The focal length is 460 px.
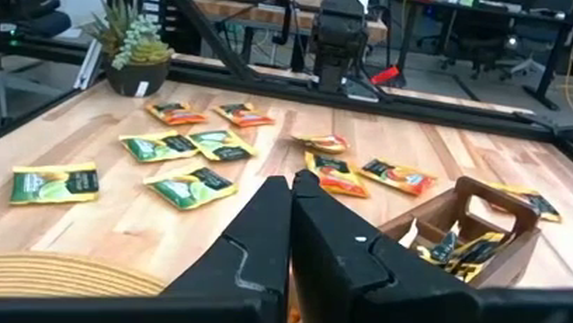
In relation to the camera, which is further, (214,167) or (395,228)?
(214,167)

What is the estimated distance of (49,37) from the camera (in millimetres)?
793

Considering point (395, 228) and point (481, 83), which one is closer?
point (395, 228)

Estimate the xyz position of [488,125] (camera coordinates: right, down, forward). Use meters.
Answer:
(0.325, -0.060, 0.761)

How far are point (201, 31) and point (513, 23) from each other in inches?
149.05

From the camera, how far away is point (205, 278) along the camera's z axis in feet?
0.204

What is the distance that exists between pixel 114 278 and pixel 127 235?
0.052 meters

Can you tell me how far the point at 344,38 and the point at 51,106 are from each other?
43.8cm

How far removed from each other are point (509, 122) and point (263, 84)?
1.337 feet

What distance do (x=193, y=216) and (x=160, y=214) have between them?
0.095 ft

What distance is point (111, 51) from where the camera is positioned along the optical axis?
63.4 centimetres

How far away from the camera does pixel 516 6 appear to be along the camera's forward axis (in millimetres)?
3747

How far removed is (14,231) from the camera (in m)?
0.357

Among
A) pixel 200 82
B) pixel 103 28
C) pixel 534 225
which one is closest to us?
pixel 534 225

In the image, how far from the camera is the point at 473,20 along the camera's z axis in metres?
3.823

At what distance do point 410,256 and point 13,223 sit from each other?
38.2 cm

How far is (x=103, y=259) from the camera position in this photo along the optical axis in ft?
1.141

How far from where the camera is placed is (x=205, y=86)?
763mm

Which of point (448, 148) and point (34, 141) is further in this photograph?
point (448, 148)

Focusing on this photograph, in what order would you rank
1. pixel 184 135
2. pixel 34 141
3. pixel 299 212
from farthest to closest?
pixel 184 135, pixel 34 141, pixel 299 212

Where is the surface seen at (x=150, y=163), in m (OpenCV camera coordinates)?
(-0.148, 0.002, 0.492)

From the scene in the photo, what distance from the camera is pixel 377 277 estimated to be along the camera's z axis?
6.5 cm

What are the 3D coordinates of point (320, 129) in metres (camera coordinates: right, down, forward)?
(0.048, -0.046, 0.658)
